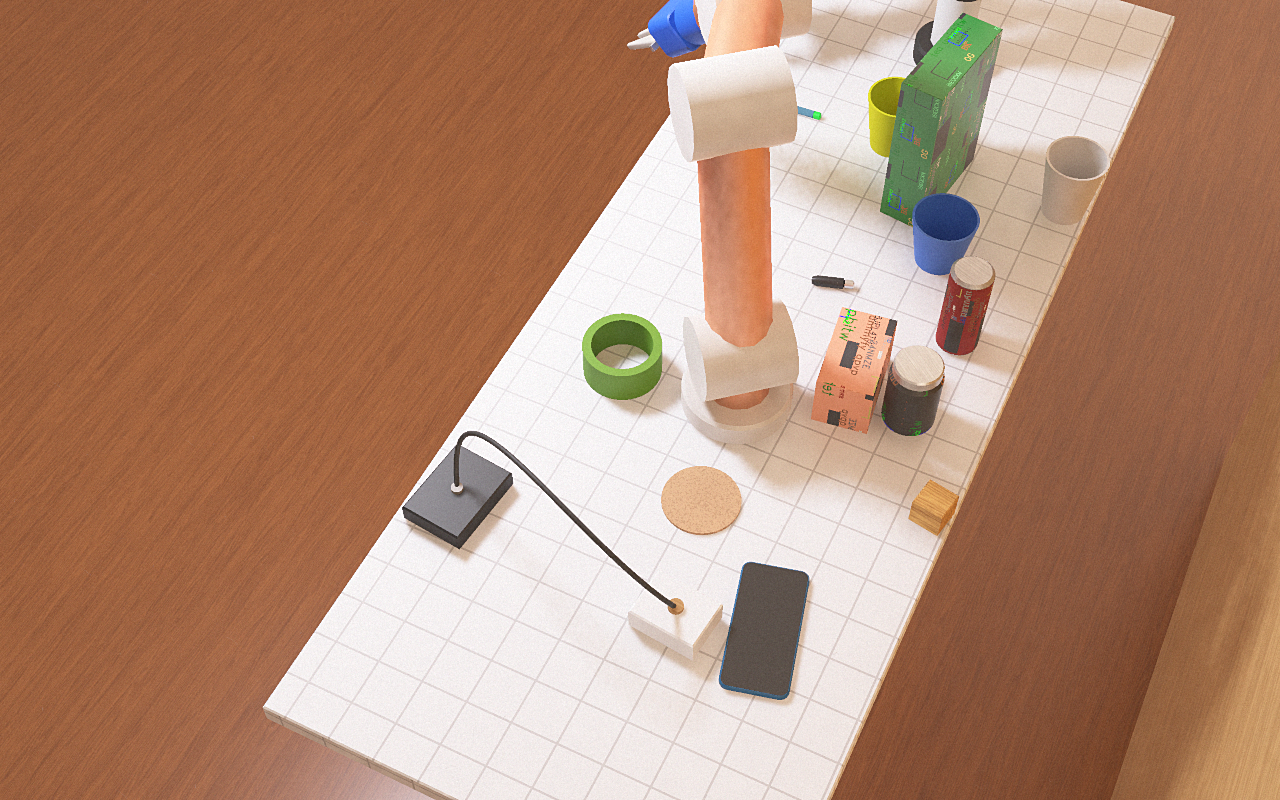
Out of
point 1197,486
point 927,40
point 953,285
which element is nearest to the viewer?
point 953,285

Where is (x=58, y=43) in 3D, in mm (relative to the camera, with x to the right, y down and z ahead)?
(-1356, -832, 3773)

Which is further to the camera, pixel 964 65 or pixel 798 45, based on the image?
pixel 798 45

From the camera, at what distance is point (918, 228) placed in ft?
6.686

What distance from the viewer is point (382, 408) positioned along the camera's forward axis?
3141 millimetres

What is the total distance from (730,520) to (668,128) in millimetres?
651

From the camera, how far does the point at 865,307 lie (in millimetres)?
2061

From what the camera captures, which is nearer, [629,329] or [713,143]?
[713,143]

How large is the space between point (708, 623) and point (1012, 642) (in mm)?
1238

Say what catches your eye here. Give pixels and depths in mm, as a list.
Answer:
- jar (913, 390): 1867 mm
- cup (1072, 178): 2063 mm

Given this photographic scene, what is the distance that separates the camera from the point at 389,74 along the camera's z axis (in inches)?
145.95

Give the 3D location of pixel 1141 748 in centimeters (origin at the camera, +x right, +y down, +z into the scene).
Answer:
(77.1, 53.6, 248.5)

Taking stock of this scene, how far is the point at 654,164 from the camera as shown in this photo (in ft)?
7.262

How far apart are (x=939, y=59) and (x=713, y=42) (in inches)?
15.55

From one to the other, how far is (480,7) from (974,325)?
2206 mm

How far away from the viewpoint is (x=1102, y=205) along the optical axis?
136.12 inches

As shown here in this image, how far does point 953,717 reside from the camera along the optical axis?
2.749 m

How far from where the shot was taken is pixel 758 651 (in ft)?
5.776
